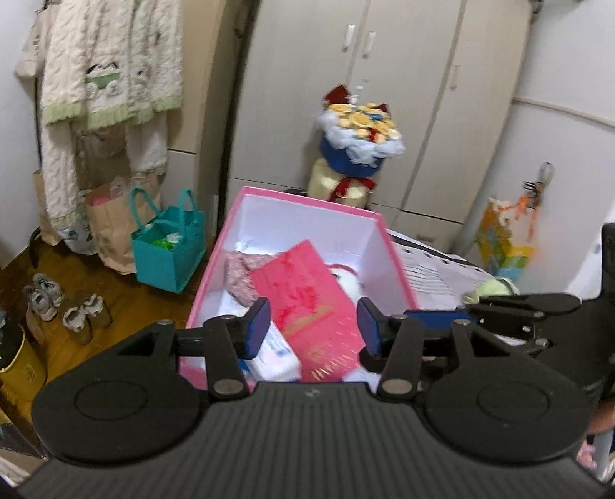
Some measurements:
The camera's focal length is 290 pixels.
the point at (333, 340) depth (from camera) (cm): 27.6
farther target (the point at (152, 159), the point at (238, 288)): point at (152, 159)
the point at (363, 269) range from camera (cm): 43.9
